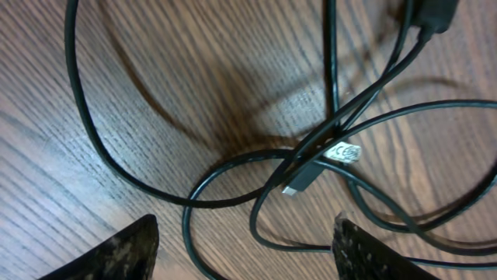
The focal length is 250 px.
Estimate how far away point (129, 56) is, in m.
0.115
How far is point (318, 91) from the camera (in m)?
0.129
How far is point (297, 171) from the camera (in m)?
0.134
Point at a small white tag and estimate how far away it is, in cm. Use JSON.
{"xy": [344, 152], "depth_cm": 13.6}
